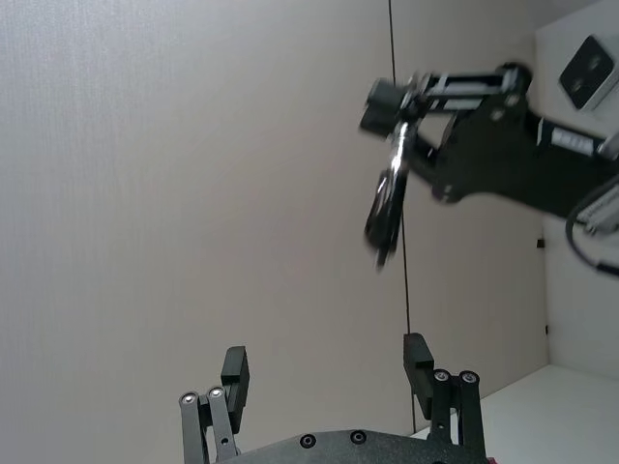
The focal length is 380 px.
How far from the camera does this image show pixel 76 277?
32.6 centimetres

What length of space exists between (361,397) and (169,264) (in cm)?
30.7

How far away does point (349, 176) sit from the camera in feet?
1.65

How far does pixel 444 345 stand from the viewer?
598mm

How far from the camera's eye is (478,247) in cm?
65.5

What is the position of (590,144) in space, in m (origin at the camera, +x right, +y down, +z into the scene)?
(0.147, -0.043, 0.198)

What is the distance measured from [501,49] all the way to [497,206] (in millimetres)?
295

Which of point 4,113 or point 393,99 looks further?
point 4,113

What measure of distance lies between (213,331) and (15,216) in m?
0.20

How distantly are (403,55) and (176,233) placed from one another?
0.42 meters

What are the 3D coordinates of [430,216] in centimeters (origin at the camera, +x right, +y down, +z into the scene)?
(18.5, -1.6, 59.1)

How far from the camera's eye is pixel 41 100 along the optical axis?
12.34 inches

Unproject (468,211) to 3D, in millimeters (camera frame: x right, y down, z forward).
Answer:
(266, -26, 643)

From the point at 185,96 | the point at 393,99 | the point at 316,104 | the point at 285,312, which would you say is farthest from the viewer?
the point at 316,104

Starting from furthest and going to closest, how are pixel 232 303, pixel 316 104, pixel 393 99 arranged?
pixel 316 104
pixel 232 303
pixel 393 99

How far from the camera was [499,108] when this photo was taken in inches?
7.52

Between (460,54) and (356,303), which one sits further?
(460,54)

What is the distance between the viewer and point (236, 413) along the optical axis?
5.97 inches

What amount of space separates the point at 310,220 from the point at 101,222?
227 mm

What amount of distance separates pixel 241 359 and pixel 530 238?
75.1 centimetres

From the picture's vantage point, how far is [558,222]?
74.3cm

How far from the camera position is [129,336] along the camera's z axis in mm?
349

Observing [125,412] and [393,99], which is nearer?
[393,99]
